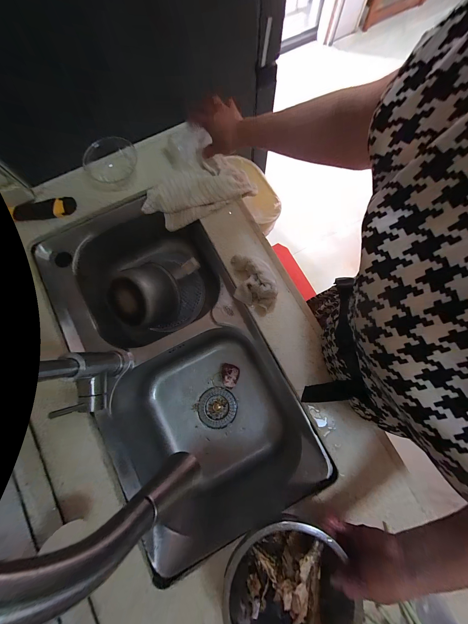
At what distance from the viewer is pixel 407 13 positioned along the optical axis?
1.59 metres

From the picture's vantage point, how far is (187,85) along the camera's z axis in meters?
0.55

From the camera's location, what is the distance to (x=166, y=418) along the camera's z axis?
587 mm

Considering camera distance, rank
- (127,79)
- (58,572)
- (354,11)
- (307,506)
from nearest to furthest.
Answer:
(58,572) → (307,506) → (127,79) → (354,11)

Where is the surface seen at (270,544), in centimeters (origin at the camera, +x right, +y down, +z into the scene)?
(6.0, 38.3, 35.1)

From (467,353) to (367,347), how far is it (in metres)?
0.06

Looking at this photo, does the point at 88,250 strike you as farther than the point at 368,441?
Yes

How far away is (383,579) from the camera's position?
0.881 feet

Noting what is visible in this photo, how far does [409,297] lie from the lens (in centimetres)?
15.6

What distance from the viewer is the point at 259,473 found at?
544 millimetres

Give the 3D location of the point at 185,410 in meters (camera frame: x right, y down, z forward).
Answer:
(-0.134, 0.274, 0.613)

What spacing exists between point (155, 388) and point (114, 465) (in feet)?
0.65

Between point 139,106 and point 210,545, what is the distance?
0.96 m

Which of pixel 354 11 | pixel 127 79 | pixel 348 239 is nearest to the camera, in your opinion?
pixel 127 79

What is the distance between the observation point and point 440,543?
0.27 meters

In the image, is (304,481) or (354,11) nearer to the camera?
(304,481)

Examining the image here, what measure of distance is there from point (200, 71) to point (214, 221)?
13.63 inches

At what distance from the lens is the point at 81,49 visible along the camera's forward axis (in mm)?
445

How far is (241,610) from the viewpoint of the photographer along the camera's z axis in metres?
0.32

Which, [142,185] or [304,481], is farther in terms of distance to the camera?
[142,185]

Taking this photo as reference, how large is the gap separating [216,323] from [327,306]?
238 mm

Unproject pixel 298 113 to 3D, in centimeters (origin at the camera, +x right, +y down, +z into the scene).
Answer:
(9.9, -30.2, 34.7)

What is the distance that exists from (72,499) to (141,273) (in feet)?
1.47
